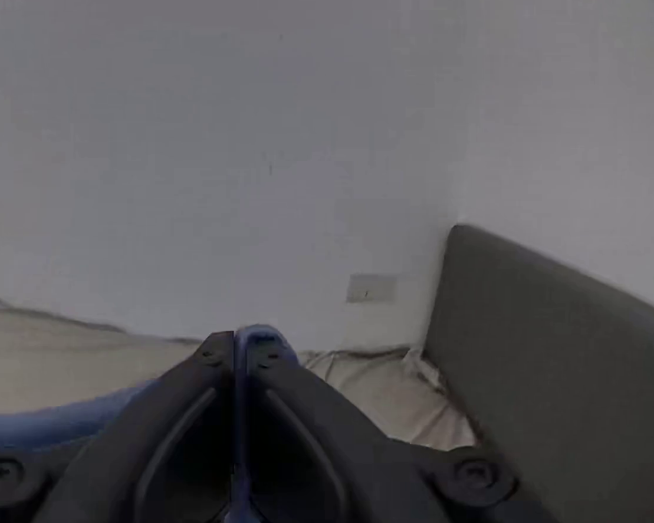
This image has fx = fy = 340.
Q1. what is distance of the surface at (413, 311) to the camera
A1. about 125.6 centimeters

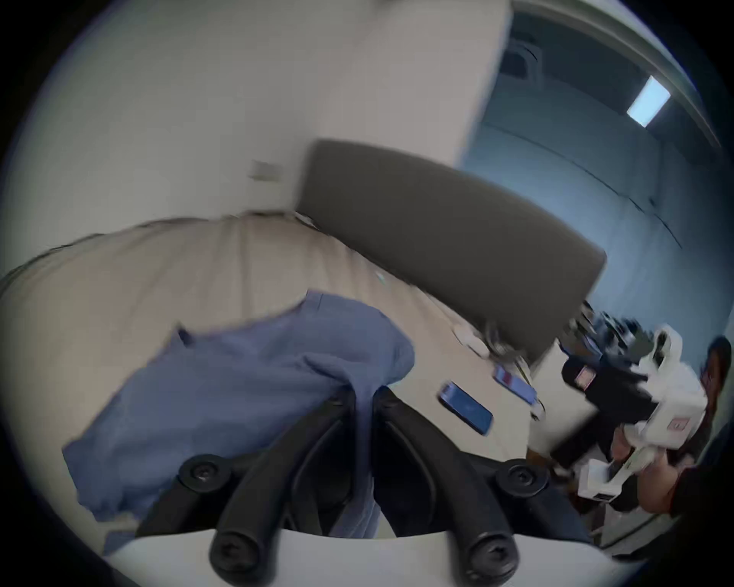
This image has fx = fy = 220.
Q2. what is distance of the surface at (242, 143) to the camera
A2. about 77.3 centimeters

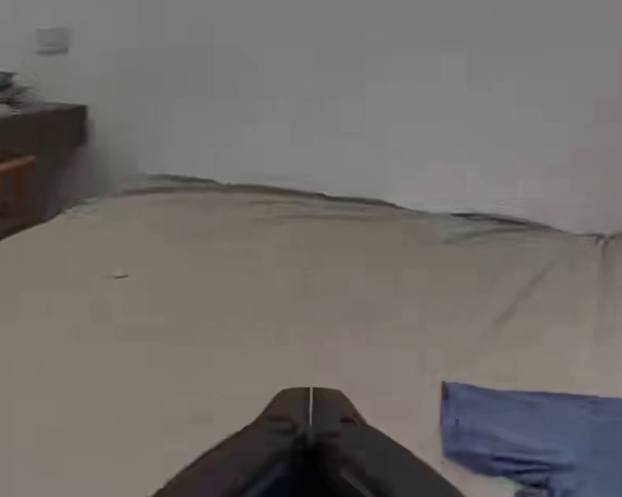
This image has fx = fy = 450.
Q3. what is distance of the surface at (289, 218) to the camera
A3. about 119.7 centimeters

